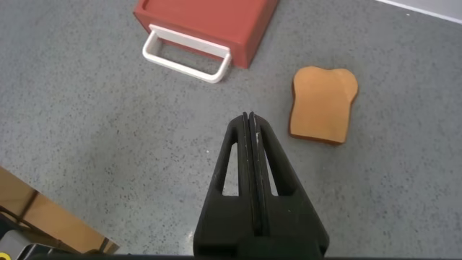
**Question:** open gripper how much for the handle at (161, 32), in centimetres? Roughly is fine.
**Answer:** 6

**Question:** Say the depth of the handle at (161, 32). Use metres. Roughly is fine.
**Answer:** 0.39

